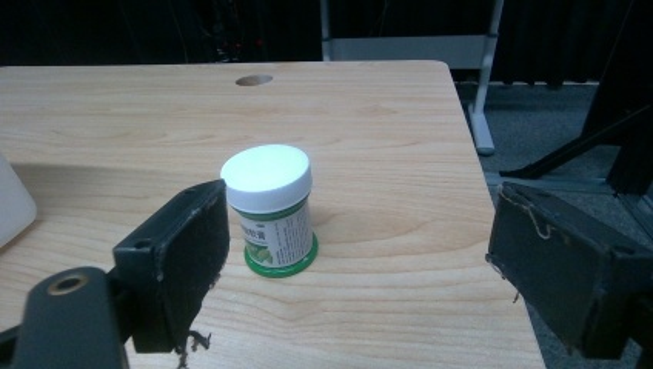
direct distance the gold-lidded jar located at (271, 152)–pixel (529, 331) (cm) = can't see any gold-lidded jar
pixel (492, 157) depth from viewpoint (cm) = 131
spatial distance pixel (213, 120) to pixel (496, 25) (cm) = 148
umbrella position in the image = umbrella not visible
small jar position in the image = (271, 209)
